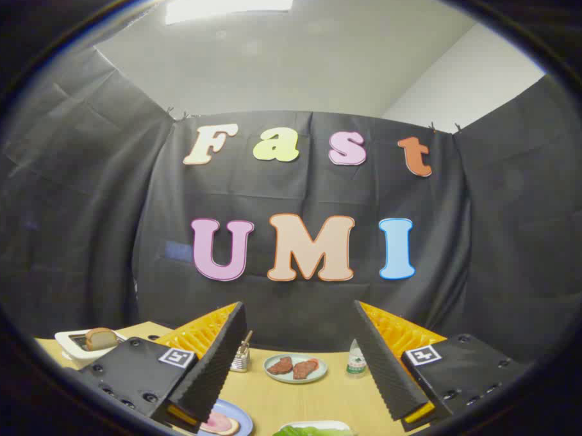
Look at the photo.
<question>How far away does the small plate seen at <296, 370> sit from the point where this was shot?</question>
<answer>Approximately 49.7 cm.</answer>
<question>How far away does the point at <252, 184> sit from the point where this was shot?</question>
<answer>Approximately 93.4 cm.</answer>
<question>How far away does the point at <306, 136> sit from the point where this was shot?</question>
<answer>Approximately 96.8 cm.</answer>
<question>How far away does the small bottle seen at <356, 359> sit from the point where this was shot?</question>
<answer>Approximately 44.7 cm.</answer>
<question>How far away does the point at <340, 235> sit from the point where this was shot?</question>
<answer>Approximately 84.8 cm.</answer>
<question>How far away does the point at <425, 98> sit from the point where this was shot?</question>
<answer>Approximately 128.0 cm.</answer>
